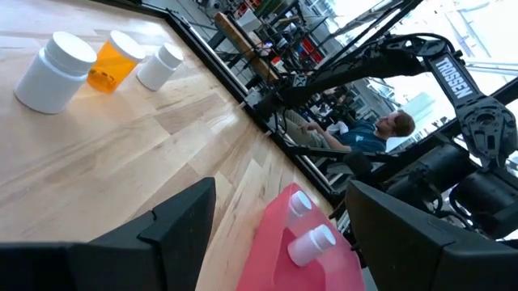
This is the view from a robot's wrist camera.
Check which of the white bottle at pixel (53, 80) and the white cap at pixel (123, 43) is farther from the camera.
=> The white cap.
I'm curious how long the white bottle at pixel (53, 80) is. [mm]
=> 78 mm.
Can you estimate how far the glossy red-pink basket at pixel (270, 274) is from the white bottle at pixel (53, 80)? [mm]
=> 264 mm.
